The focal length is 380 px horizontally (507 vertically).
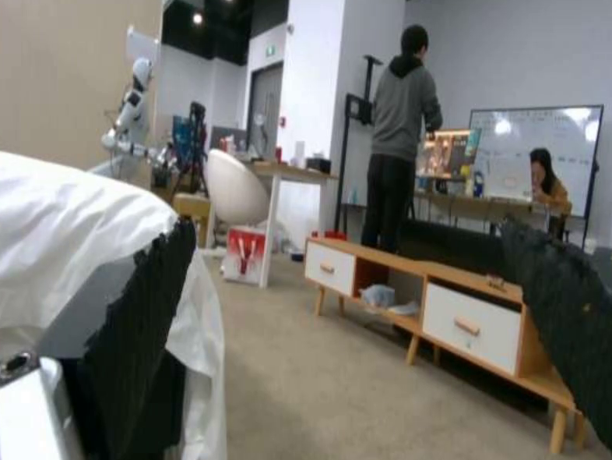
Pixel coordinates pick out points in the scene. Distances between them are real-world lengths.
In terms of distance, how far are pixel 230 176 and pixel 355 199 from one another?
1683 mm

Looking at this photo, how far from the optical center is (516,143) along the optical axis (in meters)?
4.246

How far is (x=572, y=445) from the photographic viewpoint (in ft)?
4.526

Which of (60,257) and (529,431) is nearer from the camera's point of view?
(60,257)

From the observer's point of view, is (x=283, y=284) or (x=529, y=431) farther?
(x=283, y=284)

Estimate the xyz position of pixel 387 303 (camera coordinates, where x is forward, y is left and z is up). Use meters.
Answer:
(2.009, -0.433, -0.296)

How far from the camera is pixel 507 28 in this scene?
4475 millimetres

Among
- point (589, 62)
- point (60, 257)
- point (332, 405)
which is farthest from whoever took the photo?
point (589, 62)

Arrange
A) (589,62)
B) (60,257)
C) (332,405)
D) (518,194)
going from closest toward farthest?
(60,257) → (332,405) → (518,194) → (589,62)

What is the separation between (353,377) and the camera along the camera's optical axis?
1.645 meters

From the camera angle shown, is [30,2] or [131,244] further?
[30,2]

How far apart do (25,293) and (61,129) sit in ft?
10.846

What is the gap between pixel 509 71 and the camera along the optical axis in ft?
14.589

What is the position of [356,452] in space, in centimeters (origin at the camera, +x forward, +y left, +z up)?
(116.2, -15.5, -52.2)

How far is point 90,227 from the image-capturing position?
59.7 centimetres

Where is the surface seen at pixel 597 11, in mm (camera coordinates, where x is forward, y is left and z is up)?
(3756, -3008, 1692)

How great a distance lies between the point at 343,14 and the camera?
13.415ft

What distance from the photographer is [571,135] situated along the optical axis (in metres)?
3.818

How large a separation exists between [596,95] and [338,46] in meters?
2.703

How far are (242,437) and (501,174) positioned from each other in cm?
235.3

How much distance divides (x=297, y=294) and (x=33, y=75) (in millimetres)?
2568

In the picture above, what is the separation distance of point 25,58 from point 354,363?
3.234 metres

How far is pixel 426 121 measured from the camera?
2.719 meters
